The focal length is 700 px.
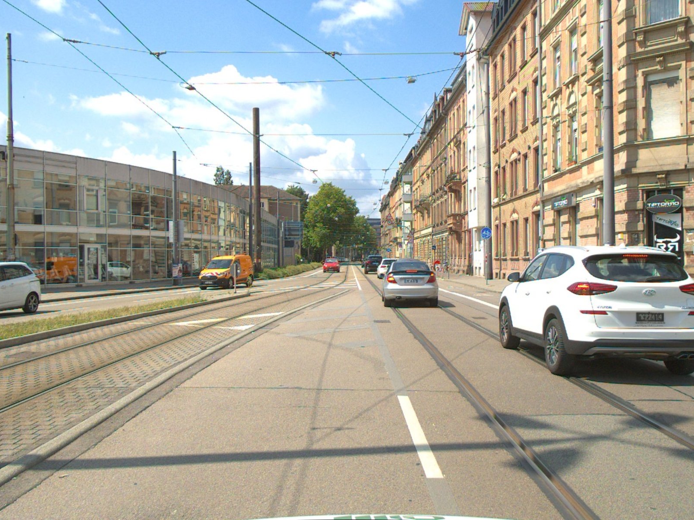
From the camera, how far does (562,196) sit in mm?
30625

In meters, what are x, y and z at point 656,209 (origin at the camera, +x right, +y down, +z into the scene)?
(10.17, -1.59, 22.97)

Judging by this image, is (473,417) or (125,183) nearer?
(473,417)

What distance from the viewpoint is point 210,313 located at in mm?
19125

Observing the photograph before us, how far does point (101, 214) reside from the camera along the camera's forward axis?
139 feet

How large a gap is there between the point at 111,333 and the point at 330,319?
5.09 metres

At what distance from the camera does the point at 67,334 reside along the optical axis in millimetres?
14261

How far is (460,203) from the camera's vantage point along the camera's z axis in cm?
6029

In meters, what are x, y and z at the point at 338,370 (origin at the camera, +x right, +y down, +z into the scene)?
(-0.12, 1.41, 9.42)

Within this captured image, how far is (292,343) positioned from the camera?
1223cm

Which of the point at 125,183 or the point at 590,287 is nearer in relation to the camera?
the point at 590,287

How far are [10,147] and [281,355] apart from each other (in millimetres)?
30216

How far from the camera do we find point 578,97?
28777 millimetres

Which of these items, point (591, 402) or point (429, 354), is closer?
point (591, 402)

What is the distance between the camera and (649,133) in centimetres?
2322

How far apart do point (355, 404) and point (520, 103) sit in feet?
111

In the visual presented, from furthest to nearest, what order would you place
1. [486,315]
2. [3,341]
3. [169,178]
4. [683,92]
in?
[169,178], [683,92], [486,315], [3,341]

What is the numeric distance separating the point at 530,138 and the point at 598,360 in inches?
1153

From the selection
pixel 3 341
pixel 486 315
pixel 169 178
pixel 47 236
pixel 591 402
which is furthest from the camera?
pixel 169 178

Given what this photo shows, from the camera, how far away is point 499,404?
7305mm

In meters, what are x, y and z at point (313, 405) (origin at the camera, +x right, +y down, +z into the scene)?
(-0.35, 1.43, 7.24)

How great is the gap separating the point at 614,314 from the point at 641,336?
0.39 meters

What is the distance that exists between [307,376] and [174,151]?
3630 cm
